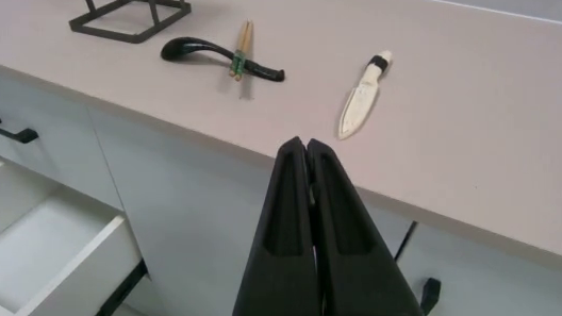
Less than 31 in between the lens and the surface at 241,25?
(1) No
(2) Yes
(2) Yes
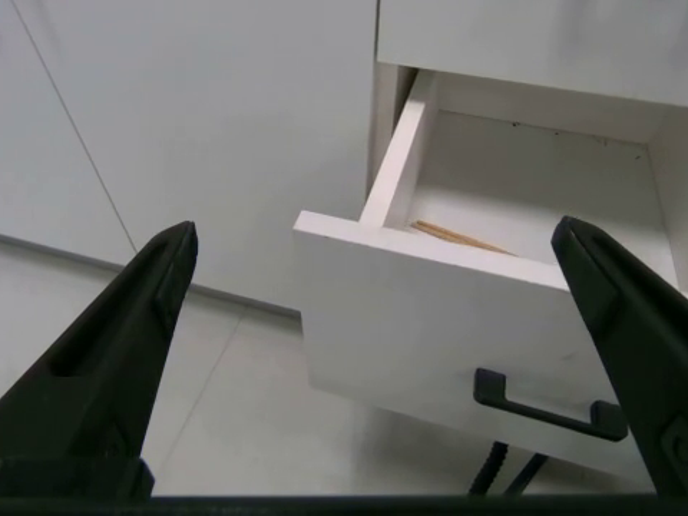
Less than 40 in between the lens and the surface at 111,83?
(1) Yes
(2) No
(1) Yes
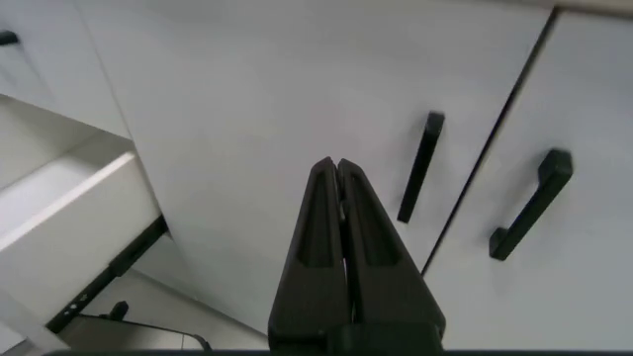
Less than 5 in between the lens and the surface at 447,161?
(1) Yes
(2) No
(2) No
